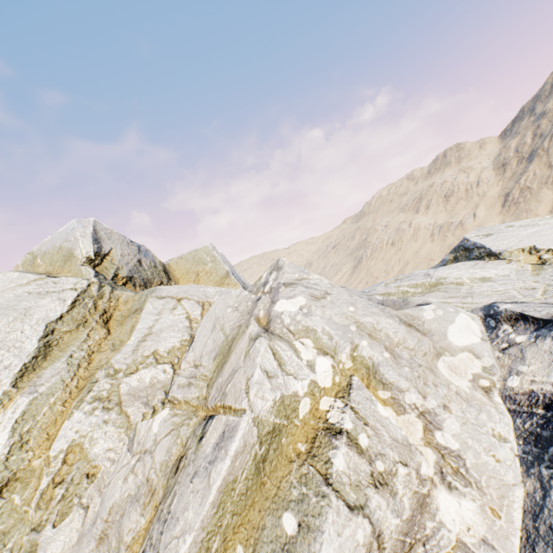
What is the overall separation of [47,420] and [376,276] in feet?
220

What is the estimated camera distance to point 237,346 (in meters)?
6.11

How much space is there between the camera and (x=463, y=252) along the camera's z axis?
1566 cm

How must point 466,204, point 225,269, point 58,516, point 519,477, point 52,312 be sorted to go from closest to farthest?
point 519,477 → point 58,516 → point 52,312 → point 225,269 → point 466,204

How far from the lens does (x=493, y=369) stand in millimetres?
4445

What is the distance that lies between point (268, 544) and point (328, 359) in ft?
8.90

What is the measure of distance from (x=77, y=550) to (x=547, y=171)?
71.5 meters

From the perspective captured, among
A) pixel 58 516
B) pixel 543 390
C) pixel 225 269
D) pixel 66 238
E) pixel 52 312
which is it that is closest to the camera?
pixel 543 390

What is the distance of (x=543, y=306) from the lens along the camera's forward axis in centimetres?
555

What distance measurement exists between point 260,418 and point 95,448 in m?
5.66

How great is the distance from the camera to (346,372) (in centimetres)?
503

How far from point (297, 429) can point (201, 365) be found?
9.92 feet

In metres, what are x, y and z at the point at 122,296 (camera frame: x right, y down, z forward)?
(-6.06, 0.80, 10.86)

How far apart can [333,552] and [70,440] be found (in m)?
7.20

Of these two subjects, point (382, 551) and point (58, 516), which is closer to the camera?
point (382, 551)

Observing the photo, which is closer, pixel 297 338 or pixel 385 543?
pixel 385 543

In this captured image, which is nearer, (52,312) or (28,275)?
(52,312)

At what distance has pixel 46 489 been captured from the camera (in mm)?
6418

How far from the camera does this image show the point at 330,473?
3.89 metres

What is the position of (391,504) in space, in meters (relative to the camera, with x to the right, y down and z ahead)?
(1.48, 2.91, 3.54)

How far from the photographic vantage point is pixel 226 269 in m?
15.9

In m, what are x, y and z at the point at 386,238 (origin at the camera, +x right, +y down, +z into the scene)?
(31.55, -10.76, 79.19)

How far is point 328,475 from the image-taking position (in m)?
3.88
